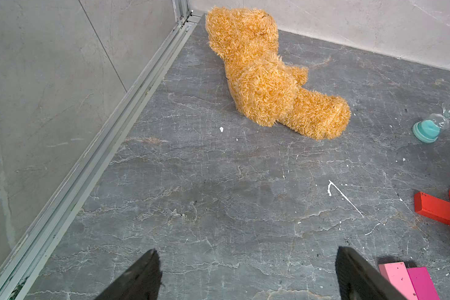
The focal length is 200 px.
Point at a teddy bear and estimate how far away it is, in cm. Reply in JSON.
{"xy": [270, 95], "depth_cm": 21.8}
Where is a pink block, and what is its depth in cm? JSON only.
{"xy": [429, 299], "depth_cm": 24.9}
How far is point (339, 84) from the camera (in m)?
0.441
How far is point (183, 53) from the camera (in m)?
0.445
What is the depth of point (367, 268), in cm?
7.7
